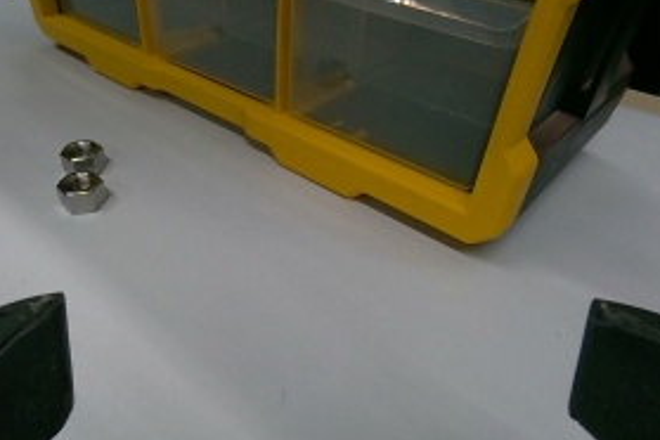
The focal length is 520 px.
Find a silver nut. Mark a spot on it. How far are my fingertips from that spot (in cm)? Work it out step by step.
Where the fingertips would meet: at (310, 302), depth ≈ 11.2 cm
Silver nut: at (83, 195), depth ≈ 25.5 cm
Ahead = object depth - fingertip depth = 25.5 - 11.2 = 14.3 cm
Right of the fingertips ≈ -10.1 cm
Down from the fingertips ≈ -4.5 cm
Total distance = √(ahead² + right² + down²) = √(14.3² + (-10.1)² + (-4.5)²) = 18.1 cm
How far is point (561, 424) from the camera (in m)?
0.176
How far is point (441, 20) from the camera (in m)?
0.190
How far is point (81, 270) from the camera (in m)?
0.231
